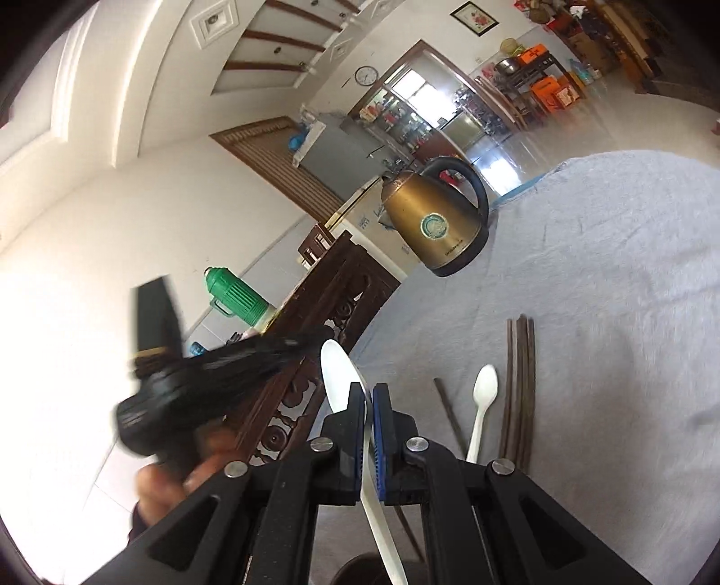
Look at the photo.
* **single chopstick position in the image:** 447,408
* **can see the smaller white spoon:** Yes
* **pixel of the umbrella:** No umbrella visible
